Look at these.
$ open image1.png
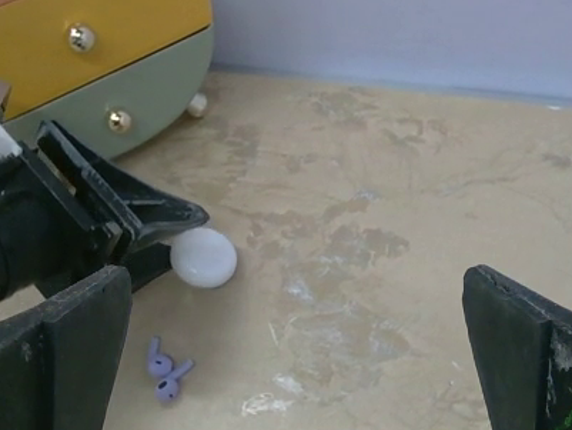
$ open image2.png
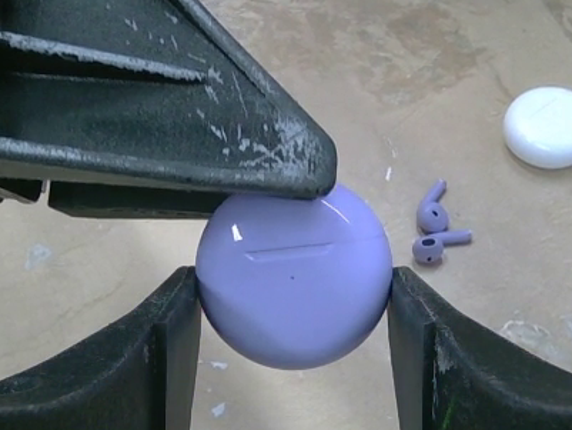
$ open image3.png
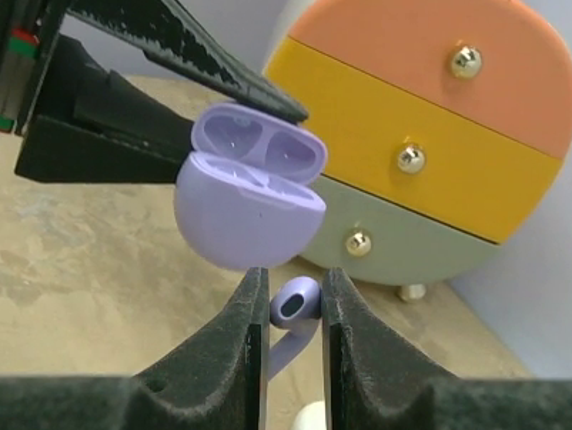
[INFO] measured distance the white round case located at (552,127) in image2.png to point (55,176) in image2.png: 261mm
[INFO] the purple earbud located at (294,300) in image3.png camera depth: 142mm
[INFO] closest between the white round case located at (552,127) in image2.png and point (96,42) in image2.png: point (96,42) in image2.png
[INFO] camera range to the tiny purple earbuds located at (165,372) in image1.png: 378mm
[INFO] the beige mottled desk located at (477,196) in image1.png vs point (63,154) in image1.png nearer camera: point (63,154) in image1.png
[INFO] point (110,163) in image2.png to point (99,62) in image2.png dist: 21mm
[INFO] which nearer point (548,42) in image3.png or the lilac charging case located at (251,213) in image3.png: the lilac charging case located at (251,213) in image3.png
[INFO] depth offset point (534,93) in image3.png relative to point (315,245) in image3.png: -68mm
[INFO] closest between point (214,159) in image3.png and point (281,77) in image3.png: point (214,159) in image3.png
